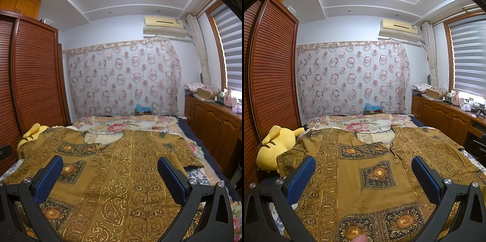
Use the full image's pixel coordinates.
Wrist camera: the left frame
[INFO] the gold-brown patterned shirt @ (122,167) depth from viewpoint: 31.4 cm
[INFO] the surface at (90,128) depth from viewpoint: 134.3 cm
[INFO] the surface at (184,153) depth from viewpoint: 34.1 cm
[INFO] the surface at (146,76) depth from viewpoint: 203.4 cm
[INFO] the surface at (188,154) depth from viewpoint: 33.3 cm
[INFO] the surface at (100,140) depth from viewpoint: 47.5 cm
